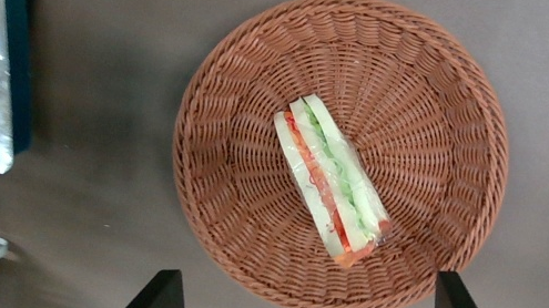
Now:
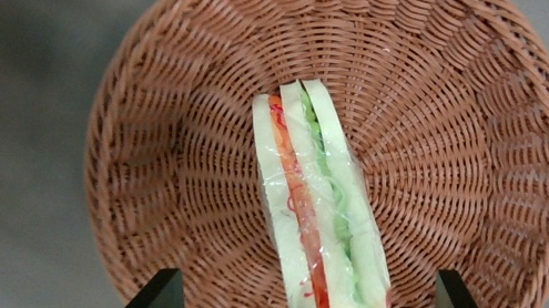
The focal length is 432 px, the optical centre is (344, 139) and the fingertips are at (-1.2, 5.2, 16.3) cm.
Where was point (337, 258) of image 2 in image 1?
[345, 206]
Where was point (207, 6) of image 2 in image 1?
[231, 63]
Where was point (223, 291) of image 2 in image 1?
[283, 251]
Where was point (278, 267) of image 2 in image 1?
[316, 226]
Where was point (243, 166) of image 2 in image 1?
[277, 163]
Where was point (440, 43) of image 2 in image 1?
[393, 49]
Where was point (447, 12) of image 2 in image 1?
[389, 31]
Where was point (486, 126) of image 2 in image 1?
[438, 99]
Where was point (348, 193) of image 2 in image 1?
[346, 165]
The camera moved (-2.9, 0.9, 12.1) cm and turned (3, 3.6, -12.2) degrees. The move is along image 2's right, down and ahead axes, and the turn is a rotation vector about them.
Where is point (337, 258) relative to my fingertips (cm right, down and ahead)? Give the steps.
Same point in image 1: (345, 206)
Lens distortion: small
Corrected for the turn = (345, 206) rotated by (-3, -3.6, 12.2) degrees = (301, 225)
Parallax in x = 301 - 337 = -36 px
Pixels from centre = 301 - 344 = -43 px
Depth = (focal length × move right - pixels from centre × move ahead) / parallax = (432 × (-2.9) - (-43) × 12.1) / (-36) = (-1252.8 - (-520.3)) / (-36) = -732.5 / (-36) = 20.3 cm
Right of the camera = (x - centre x) × depth / focal length = (337 - 344) × 20.3 / 432 = -0.3 cm
Down from the camera = (y - centre y) × depth / focal length = (258 - 139) × 20.3 / 432 = 5.6 cm
From the fingertips = (right, down, depth) - fingertips = (-0.3, 5.6, 20.3) - (-1.2, 5.2, 16.3) = (0.9, 0.4, 4.0) cm
Would the fingertips close on that exact spot? no
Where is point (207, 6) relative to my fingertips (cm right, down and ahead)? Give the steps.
Same point in image 1: (231, 63)
Lens distortion: small
Corrected for the turn = (231, 63) rotated by (-3, -3.6, 12.2) degrees = (219, 60)
Parallax in y = 60 - 6 = 54 px
Pixels from centre = 60 - 139 = -79 px
Depth = (focal length × move down - pixels from centre × move ahead) / parallax = (432 × 0.9 - (-79) × 12.1) / 54 = (388.8 - (-955.9)) / 54 = 1344.7 / 54 = 24.9 cm
Right of the camera = (x - centre x) × depth / focal length = (207 - 344) × 24.9 / 432 = -7.9 cm
Down from the camera = (y - centre y) × depth / focal length = (6 - 139) × 24.9 / 432 = -7.7 cm
From the fingertips = (right, down, depth) - fingertips = (-7.9, -7.7, 24.9) - (-1.2, 5.2, 16.3) = (-6.7, -12.9, 8.6) cm
Would the fingertips close on that exact spot? no
